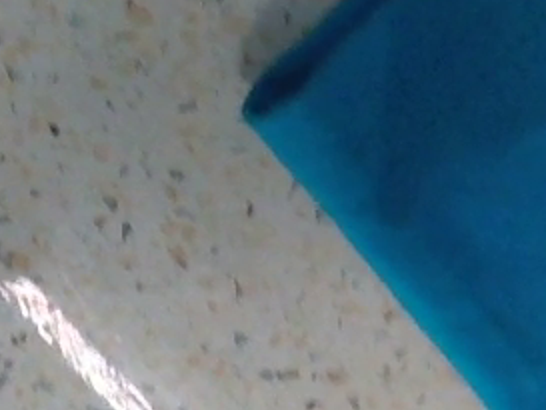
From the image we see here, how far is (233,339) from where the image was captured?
137 millimetres

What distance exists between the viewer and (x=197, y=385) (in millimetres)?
139

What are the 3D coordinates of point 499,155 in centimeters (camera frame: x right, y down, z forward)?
(3.5, -0.8, 13.2)

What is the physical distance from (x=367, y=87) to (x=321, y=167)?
0.047ft

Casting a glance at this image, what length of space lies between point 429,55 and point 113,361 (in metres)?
0.073

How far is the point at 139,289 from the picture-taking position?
0.430ft

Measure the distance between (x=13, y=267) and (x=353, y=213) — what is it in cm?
5.7

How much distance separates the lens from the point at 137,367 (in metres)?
0.136

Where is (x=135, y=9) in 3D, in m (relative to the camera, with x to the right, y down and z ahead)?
(-0.021, -0.030, 0.117)

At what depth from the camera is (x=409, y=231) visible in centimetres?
13.3

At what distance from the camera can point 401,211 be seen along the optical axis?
0.432 feet

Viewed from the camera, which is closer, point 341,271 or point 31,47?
point 31,47

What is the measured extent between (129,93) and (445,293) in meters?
0.062

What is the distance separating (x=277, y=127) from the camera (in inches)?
4.92

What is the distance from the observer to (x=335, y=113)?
12.6 cm

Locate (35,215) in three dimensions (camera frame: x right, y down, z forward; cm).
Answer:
(-3.9, 0.2, 12.4)

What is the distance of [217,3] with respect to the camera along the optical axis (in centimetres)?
11.9

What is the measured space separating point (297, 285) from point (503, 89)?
0.147ft
